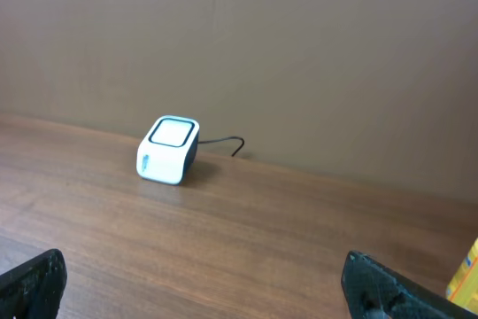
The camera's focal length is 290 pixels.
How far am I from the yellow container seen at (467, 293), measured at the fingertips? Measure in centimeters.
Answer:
36.7 centimeters
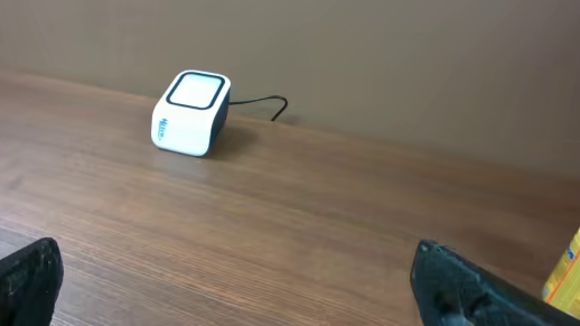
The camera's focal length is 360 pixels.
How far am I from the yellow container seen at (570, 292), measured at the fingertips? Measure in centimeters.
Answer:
36.6 centimeters
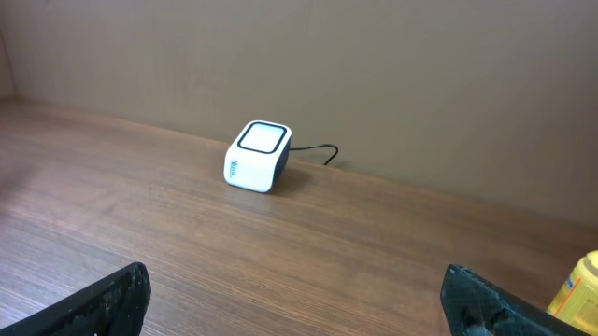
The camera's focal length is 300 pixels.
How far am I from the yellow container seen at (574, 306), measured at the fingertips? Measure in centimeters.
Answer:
36.0 centimeters
